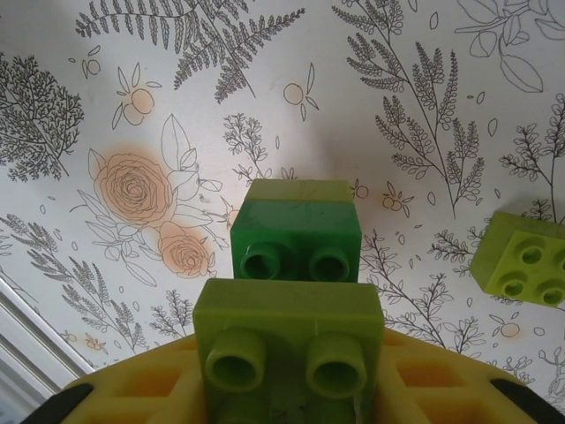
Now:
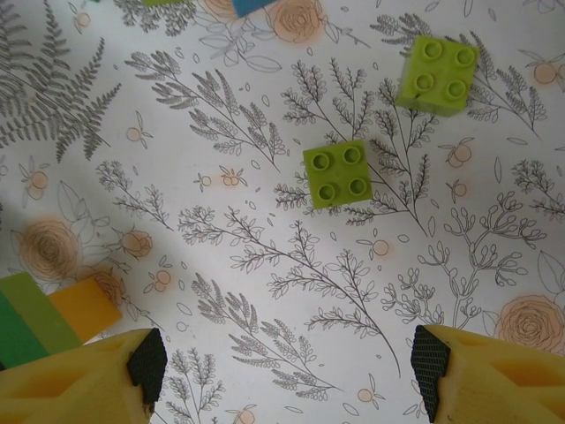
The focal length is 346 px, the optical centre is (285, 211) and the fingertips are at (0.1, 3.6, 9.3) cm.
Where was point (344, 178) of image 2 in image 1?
[540, 277]
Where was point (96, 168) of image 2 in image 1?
[226, 117]
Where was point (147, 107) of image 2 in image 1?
[329, 64]
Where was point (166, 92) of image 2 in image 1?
[366, 54]
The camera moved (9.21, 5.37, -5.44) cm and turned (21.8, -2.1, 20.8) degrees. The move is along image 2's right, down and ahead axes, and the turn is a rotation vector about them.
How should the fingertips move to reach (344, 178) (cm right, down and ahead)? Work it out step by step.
Match in image 1: (540, 277)
Lens distortion: small
With the camera's turn undone = (540, 277) rotated by (-21.8, 2.1, -20.8) degrees = (621, 313)
Shift in x = 621 - 344 = 277 px
Pixels from centre = 621 - 285 = 336 px
Depth = (focal length * move right - pixels from centre * move ahead) / shift = (346 * 9.21 - 336 * (-5.44)) / 277 = (3186.66 - (-1827.84)) / 277 = 5014.5 / 277 = 18.1 cm
Right of the camera = (x - centre x) * depth / focal length = (344 - 285) * 18.1 / 346 = 3.1 cm
Down from the camera = (y - centre y) * depth / focal length = (178 - 211) * 18.1 / 346 = -1.7 cm
Offset = (right, down, depth) - fingertips = (3.1, -1.7, 18.1) - (0.1, 3.6, 9.3) = (3.0, -5.3, 8.8) cm
Between the fingers? no
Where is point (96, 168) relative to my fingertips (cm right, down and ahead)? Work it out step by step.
Match in image 1: (226, 117)
Lens distortion: small
With the camera's turn undone = (226, 117) rotated by (-21.8, 2.1, -20.8) degrees = (235, 272)
Shift in x = 235 - 96 = 139 px
Pixels from centre = 235 - 285 = -50 px
Depth = (focal length * move right - pixels from centre * move ahead) / shift = (346 * 9.21 - (-50) * (-5.44)) / 139 = (3186.66 - 272) / 139 = 2914.66 / 139 = 21.0 cm
Right of the camera: about -11.6 cm
Down from the camera: about -2.7 cm
Offset = (right, down, depth) - fingertips = (-11.6, -2.7, 21.0) - (0.1, 3.6, 9.3) = (-11.7, -6.3, 11.7) cm
Between the fingers? no
